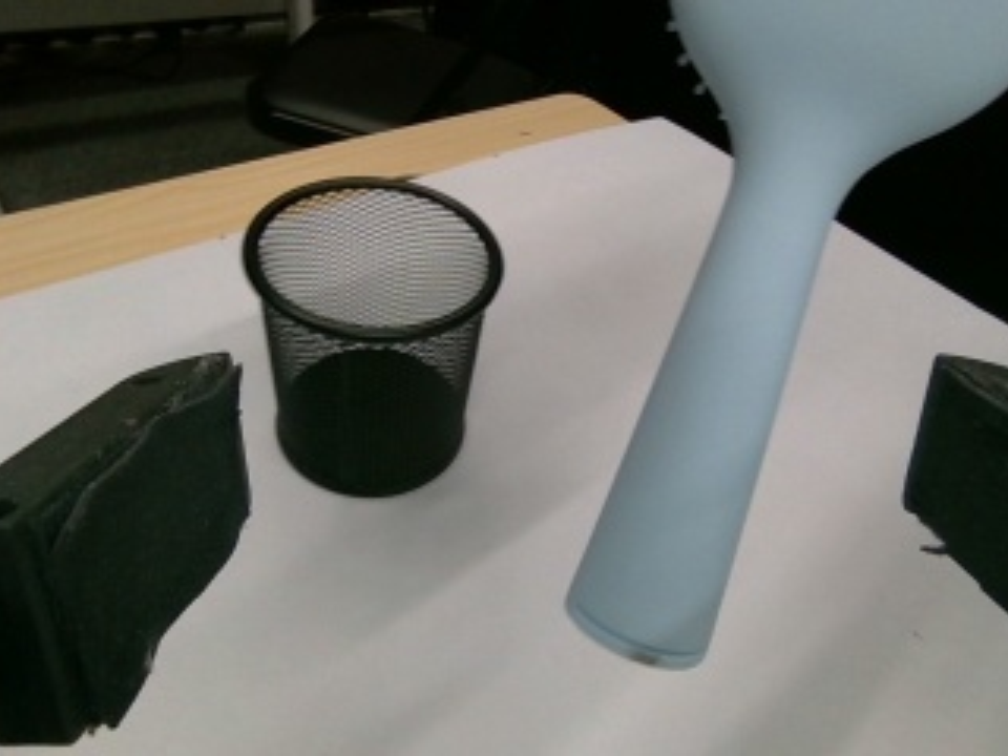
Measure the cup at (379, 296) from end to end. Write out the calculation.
Actual size ≈ 12.8 cm
Opposite edges: (357, 178), (417, 488)
Size in pixels = √((417 - 357)² + (488 - 178)²) = 316 px
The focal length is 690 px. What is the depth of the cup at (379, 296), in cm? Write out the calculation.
Distance from the camera = focal length · actual size / size in pixels = 690 · 12.8 / 316 = 27.9 cm
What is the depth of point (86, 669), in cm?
6.2
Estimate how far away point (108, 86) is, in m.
1.680
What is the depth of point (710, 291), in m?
0.129
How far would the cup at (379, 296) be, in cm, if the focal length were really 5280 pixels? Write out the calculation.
Distance from the camera = focal length · actual size / size in pixels = 5280 · 12.8 / 316 = 213.9 cm
